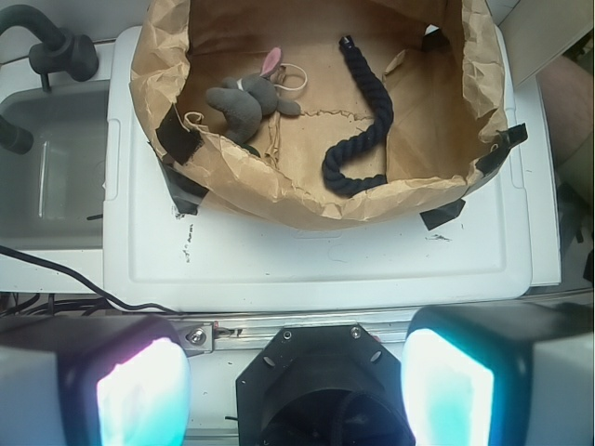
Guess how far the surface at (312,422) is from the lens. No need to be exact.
Roughly 21 centimeters.
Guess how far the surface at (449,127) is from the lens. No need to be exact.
Roughly 28 centimeters.
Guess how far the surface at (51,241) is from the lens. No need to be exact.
Roughly 31 centimeters.
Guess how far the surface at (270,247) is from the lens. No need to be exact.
Roughly 29 centimeters.
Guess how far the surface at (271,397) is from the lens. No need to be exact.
Roughly 24 centimeters.
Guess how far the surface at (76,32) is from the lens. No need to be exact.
Roughly 31 centimeters.
